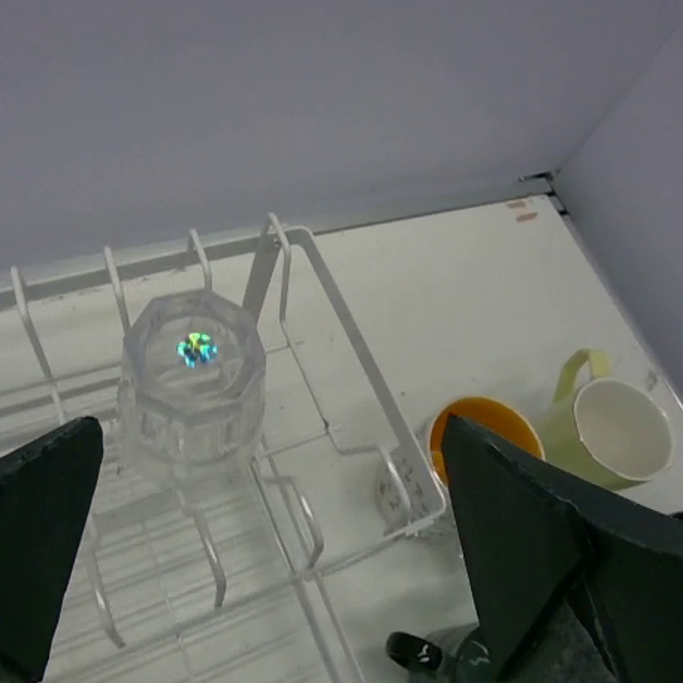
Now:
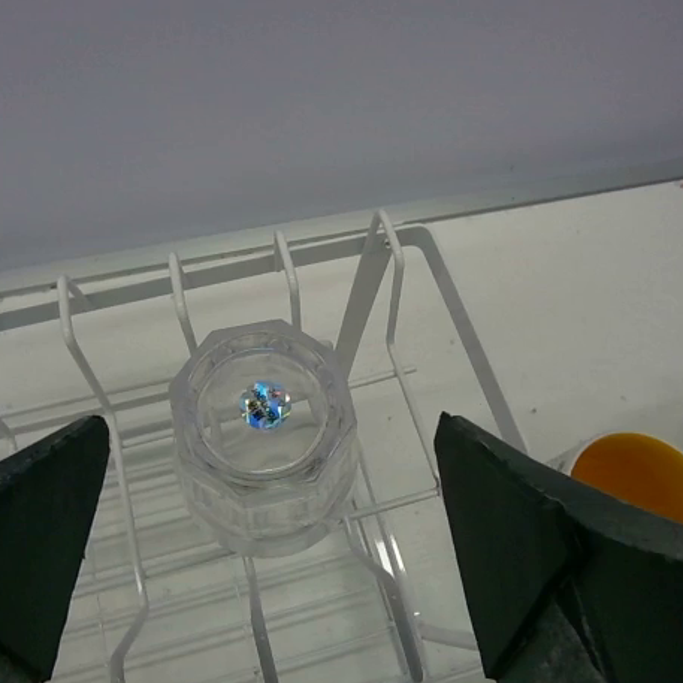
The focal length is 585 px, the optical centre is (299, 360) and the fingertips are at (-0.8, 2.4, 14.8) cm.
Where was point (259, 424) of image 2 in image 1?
[194, 364]
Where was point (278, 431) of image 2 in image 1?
[207, 372]
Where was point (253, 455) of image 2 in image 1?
[189, 390]
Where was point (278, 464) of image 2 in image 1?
[210, 391]
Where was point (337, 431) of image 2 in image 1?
[250, 372]
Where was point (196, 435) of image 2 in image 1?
[145, 379]
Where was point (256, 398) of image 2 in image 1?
[191, 344]
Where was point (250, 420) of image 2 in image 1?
[187, 362]
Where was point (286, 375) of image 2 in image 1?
[210, 331]
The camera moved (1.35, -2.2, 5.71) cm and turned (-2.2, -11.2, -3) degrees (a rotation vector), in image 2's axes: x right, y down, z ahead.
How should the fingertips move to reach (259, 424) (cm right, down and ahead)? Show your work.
Match in image 1: (194, 364)
Lens distortion: small
With the camera's turn undone = (194, 364) rotated by (2.2, 11.2, 3) degrees = (310, 339)
Disparity in y = 339 - 424 = -85 px
Pixels from centre = 339 - 360 = -21 px
Depth = (focal length * move down - pixels from centre * move ahead) / disparity = (585 * (-2.2) - (-21) * 5.71) / (-85) = (-1287 - (-119.91)) / (-85) = -1167.09 / (-85) = 13.7 cm
Right of the camera = (x - centre x) * depth / focal length = (259 - 299) * 13.7 / 585 = -0.9 cm
Down from the camera = (y - centre y) * depth / focal length = (424 - 360) * 13.7 / 585 = 1.5 cm
From the fingertips = (right, down, depth) - fingertips = (-0.9, 1.5, 13.7) - (-0.8, 2.4, 14.8) = (-0.1, -0.9, -1.1) cm
Would the fingertips close on that exact spot? maybe
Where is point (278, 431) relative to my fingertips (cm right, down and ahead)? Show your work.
Match in image 1: (207, 372)
Lens distortion: small
With the camera's turn undone = (207, 372) rotated by (2.2, 11.2, 3) degrees = (322, 348)
Disparity in y = 348 - 431 = -83 px
Pixels from centre = 348 - 360 = -12 px
Depth = (focal length * move down - pixels from centre * move ahead) / disparity = (585 * (-2.2) - (-12) * 5.71) / (-83) = (-1287 - (-68.52)) / (-83) = -1218.48 / (-83) = 14.7 cm
Right of the camera = (x - centre x) * depth / focal length = (278 - 299) * 14.7 / 585 = -0.5 cm
Down from the camera = (y - centre y) * depth / focal length = (431 - 360) * 14.7 / 585 = 1.8 cm
From the fingertips = (right, down, depth) - fingertips = (-0.5, 1.8, 14.7) - (-0.8, 2.4, 14.8) = (0.3, -0.6, -0.1) cm
Would the fingertips close on that exact spot? yes
